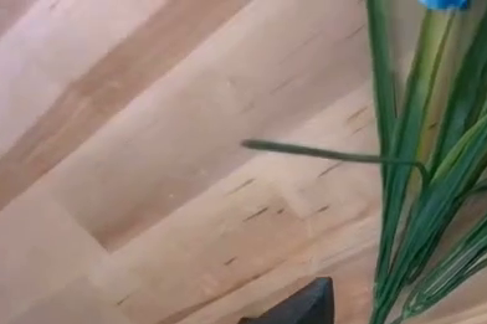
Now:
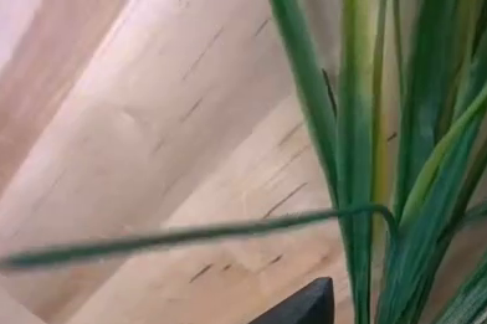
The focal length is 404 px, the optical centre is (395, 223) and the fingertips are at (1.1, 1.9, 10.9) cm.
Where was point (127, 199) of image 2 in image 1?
[208, 147]
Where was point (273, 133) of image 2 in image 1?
[343, 112]
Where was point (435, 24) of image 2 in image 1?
[479, 52]
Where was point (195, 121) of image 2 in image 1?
[281, 94]
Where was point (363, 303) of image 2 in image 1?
[387, 249]
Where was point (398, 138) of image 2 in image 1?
[439, 124]
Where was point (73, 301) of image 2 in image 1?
[134, 229]
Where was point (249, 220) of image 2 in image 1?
[306, 176]
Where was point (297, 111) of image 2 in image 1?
[368, 96]
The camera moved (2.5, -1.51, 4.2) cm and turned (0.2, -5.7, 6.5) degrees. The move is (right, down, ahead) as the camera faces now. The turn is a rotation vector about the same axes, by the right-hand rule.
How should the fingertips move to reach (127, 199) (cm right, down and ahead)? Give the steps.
Match in image 1: (208, 147)
Lens distortion: small
With the camera's turn undone = (208, 147) rotated by (-0.2, 5.7, -6.5) degrees = (248, 170)
Shift in x = 248 - 127 = 121 px
Pixels from centre = 248 - 395 = -147 px
Depth = (focal length * move right - pixels from centre * move ahead) / shift = (404 * 2.5 - (-147) * 4.2) / 121 = (1010 - (-617.4)) / 121 = 1627.4 / 121 = 13.4 cm
Right of the camera = (x - centre x) * depth / focal length = (127 - 395) * 13.4 / 404 = -8.9 cm
Down from the camera = (y - centre y) * depth / focal length = (199 - 223) * 13.4 / 404 = -0.8 cm
Offset = (right, down, depth) - fingertips = (-8.9, -0.8, 13.4) - (1.1, 1.9, 10.9) = (-10.0, -2.7, 2.5) cm
Between the fingers? no
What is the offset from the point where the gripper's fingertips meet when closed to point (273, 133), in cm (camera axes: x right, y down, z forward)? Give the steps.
Match in image 1: (343, 112)
Lens distortion: small
With the camera's turn undone = (343, 112) rotated by (-0.2, 5.7, -6.5) degrees = (371, 119)
Shift in x = 371 - 273 = 98 px
Pixels from centre = 371 - 395 = -24 px
Depth = (focal length * move right - pixels from centre * move ahead) / shift = (404 * 2.5 - (-24) * 4.2) / 98 = (1010 - (-100.8)) / 98 = 1110.8 / 98 = 11.3 cm
Right of the camera = (x - centre x) * depth / focal length = (273 - 395) * 11.3 / 404 = -3.4 cm
Down from the camera = (y - centre y) * depth / focal length = (133 - 223) * 11.3 / 404 = -2.5 cm
Offset = (right, down, depth) - fingertips = (-3.4, -2.5, 11.3) - (1.1, 1.9, 10.9) = (-4.5, -4.4, 0.4) cm
Between the fingers? no
